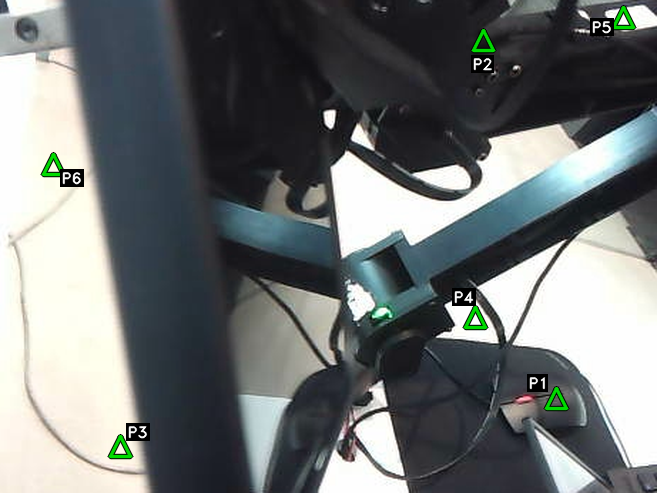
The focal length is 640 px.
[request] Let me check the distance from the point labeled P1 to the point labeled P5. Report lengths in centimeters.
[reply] Looks like 42 cm.
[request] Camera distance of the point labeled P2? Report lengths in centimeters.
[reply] Around 32 cm.
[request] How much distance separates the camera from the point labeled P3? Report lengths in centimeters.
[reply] About 41 cm.
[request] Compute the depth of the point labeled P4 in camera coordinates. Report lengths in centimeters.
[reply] Maybe 73 cm.
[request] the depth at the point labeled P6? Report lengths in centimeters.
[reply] Around 55 cm.
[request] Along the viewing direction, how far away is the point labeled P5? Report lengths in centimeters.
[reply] About 34 cm.
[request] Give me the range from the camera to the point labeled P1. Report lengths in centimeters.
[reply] About 64 cm from the camera.
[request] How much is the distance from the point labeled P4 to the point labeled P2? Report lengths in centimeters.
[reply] Around 46 cm, point to point.
